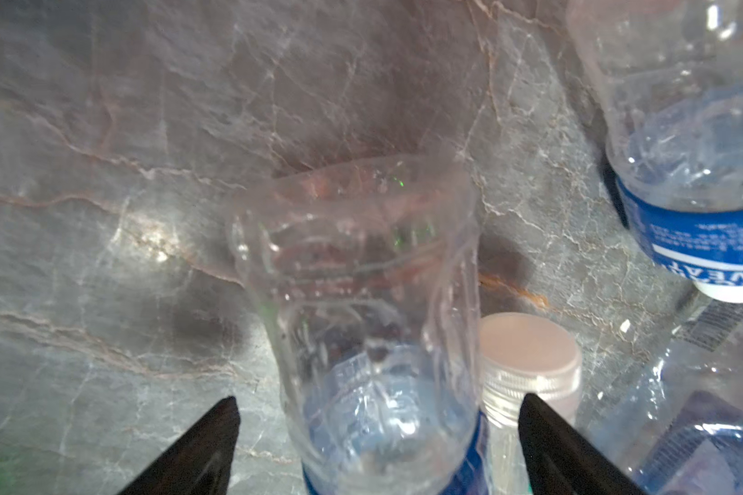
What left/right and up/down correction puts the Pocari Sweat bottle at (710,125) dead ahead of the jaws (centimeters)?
9.2 centimetres right / 7.6 centimetres up
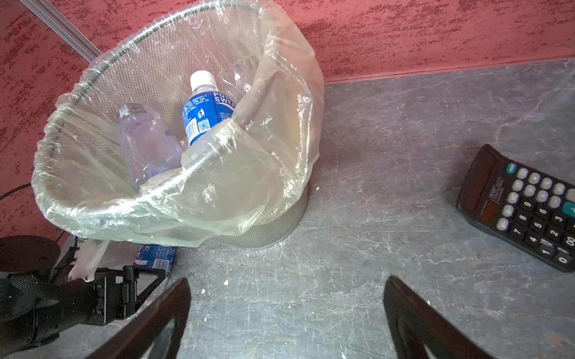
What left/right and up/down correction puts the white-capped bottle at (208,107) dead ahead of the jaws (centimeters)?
8.4 centimetres left / 5.2 centimetres up
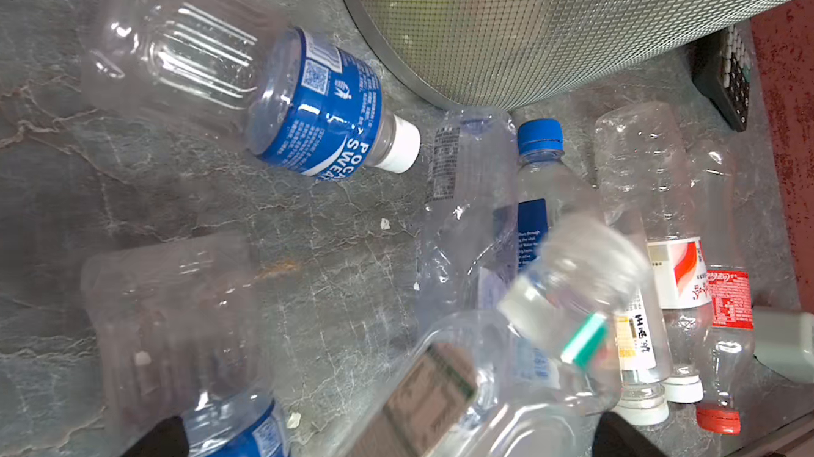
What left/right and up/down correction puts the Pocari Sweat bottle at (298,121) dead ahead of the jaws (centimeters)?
4.0 centimetres left / 3.6 centimetres up
